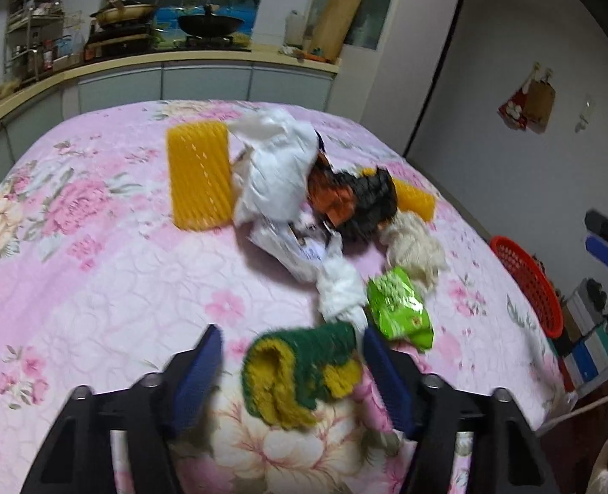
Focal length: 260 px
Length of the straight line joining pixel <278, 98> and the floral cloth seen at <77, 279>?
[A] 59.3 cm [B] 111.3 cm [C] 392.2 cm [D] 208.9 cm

B

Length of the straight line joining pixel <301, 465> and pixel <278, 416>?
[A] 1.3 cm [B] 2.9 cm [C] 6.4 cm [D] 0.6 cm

B

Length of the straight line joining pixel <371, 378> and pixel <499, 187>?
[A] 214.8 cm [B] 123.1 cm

A

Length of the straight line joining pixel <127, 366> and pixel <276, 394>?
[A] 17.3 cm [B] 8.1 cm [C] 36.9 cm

B

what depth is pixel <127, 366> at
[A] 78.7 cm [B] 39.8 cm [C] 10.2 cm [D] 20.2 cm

C

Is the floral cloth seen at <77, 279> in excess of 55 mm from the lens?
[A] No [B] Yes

B

